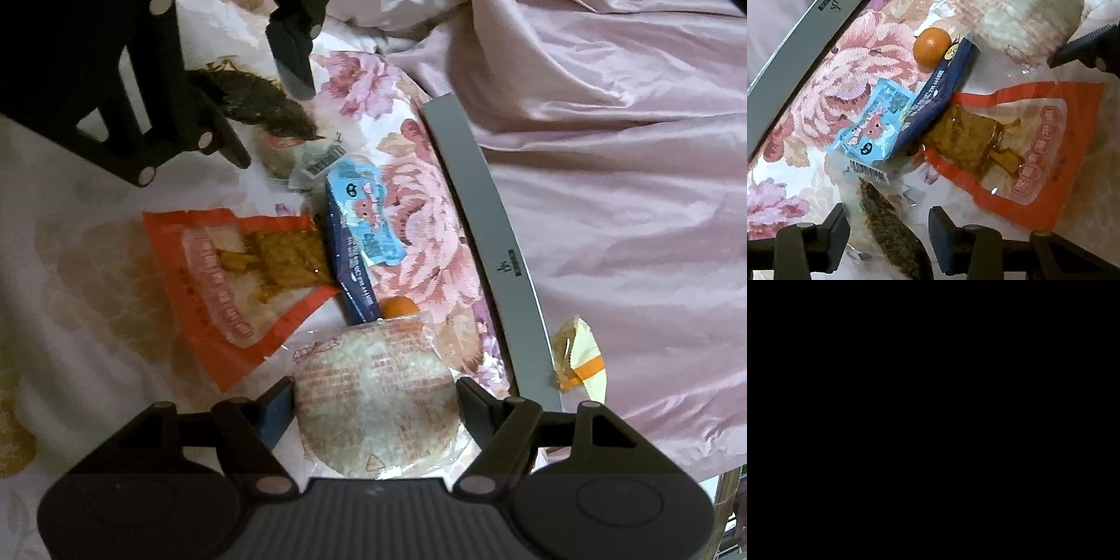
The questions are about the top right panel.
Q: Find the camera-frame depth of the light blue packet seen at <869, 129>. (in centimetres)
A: 26.3cm
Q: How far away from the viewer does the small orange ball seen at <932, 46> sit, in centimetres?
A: 25.7cm
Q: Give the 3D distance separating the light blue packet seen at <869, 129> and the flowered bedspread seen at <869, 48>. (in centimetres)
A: 8.5cm
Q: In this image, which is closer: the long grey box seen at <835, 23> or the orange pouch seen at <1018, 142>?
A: The orange pouch
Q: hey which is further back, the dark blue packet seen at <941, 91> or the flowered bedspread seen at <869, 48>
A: The flowered bedspread
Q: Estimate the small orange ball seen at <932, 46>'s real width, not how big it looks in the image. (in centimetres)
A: 3.8cm
